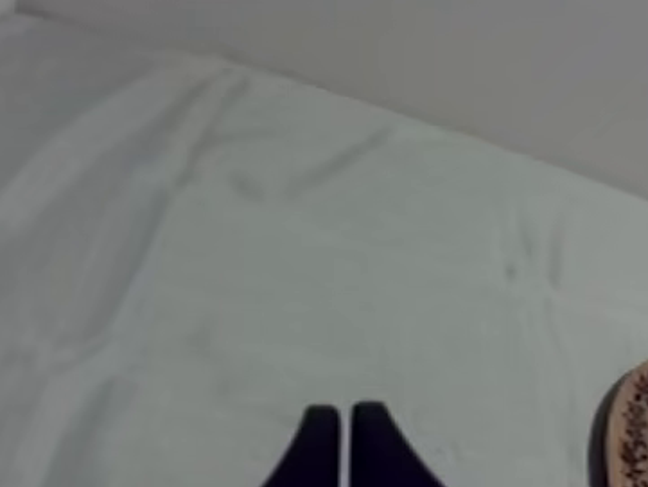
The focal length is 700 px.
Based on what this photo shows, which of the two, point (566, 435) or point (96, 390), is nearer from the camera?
point (96, 390)

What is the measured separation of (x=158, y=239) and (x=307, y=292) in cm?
10.1

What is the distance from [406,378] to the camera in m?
0.403

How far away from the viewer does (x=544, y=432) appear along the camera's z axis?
395 millimetres

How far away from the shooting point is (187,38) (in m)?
0.662

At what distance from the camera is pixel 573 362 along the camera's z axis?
454 mm

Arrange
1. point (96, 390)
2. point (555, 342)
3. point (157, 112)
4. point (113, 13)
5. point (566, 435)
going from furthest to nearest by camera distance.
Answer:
1. point (113, 13)
2. point (157, 112)
3. point (555, 342)
4. point (566, 435)
5. point (96, 390)

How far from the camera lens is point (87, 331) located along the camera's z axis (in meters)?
0.363

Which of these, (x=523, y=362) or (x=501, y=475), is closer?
(x=501, y=475)

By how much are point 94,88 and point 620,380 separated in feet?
1.561

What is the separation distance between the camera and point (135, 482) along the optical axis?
0.297 m

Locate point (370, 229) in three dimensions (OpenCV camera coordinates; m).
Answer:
(0.034, -0.011, 0.512)

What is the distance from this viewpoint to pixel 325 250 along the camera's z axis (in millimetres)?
476

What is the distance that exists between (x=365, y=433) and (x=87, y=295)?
31.2cm

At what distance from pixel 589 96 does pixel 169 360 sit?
50.6 cm

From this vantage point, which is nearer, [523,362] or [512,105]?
[523,362]

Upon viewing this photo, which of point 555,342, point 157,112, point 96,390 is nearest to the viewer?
point 96,390

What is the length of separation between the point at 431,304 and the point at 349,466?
356 millimetres

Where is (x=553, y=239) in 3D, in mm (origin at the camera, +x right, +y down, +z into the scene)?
(197, -4, 576)

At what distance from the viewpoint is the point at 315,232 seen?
1.598ft

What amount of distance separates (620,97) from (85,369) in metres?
0.572

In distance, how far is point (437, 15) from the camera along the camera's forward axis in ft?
2.082

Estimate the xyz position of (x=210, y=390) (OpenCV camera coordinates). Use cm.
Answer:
(-5.9, 7.6, 35.3)
